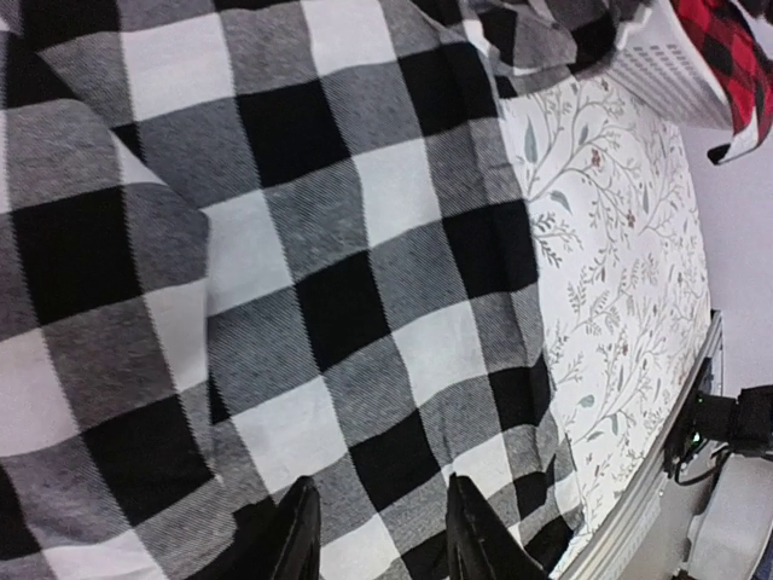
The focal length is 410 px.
Relative to the end effector, the white basket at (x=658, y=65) falls on the right.
In the gripper's forward direction, the gap from the tips to the check cloth at (x=269, y=266) measures 72 millimeters.
The TCP, moving up or down in the tool frame to center on the white basket, needs to go 138 millimeters up.
The sideways correction needed to align the end effector with the check cloth at (x=269, y=266) is 42 millimeters left.
The gripper's remaining advance to be level with the white basket is 231 millimeters.
According to the wrist camera, the check cloth at (x=269, y=266) sits relative to the claw's center line at 30 millimeters up.
